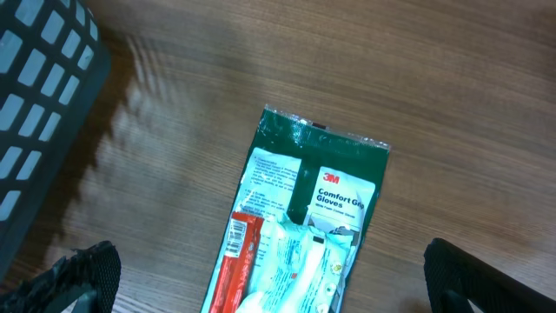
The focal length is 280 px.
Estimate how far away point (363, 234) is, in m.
0.289
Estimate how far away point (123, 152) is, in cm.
29.7
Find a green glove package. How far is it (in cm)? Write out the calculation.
Position in the image: (314, 174)
Edge pixels: (234, 203), (362, 243)
Apparent size = sqrt((362 - 234)**2 + (243 - 203)**2) = 134 px
Real size ~ 13.6 cm
Depth = focal length * real size / apparent size = 280 * 13.6 / 134 = 28.4 cm
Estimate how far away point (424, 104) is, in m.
0.318
